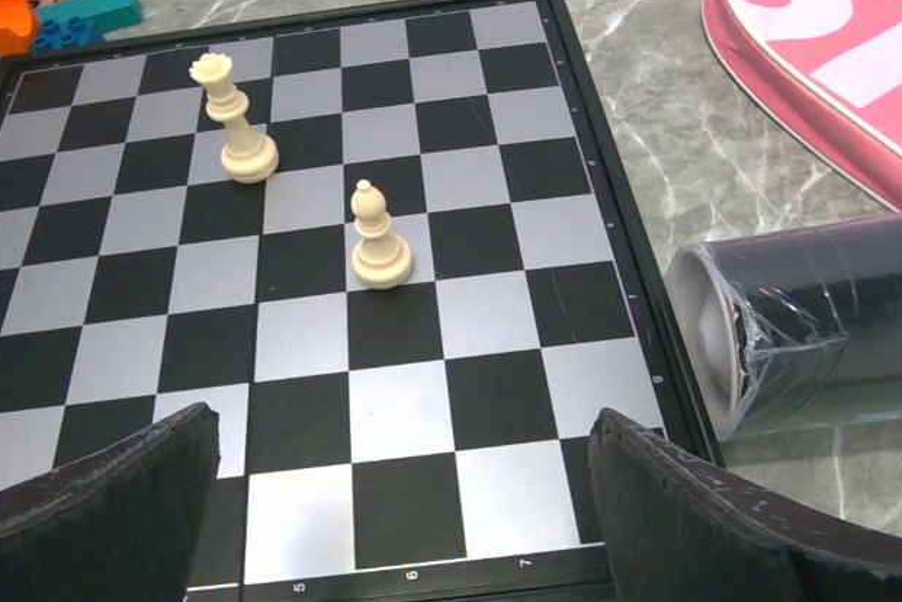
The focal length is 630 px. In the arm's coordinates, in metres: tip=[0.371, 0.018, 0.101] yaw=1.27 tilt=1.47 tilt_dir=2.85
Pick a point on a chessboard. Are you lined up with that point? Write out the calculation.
Chessboard: pixel (134, 290)
Spot straight below the gripper: (428, 508)
Error right in the picture ≈ -0.123 m
Error up in the picture ≈ 0.094 m
Picture right, in the arm's axes = (cos(yaw), sin(yaw)) = (cos(1.27), sin(1.27)) = (0.296, 0.955)
Picture up, in the arm's axes = (-sin(yaw), cos(yaw)) = (-0.955, 0.296)
Move = error right × picture right + error up × picture up = -0.123 × (0.296, 0.955) + 0.094 × (-0.955, 0.296) = (-0.126, -0.090) m
Target = tip + move = (0.371, 0.018) + (-0.126, -0.090) = (0.245, -0.072) m
Distance to move = √((-0.126)² + (-0.090)²) = 0.155 m
Lined up (within 0.02 m)? 0.155 ≥ 0.02, so no
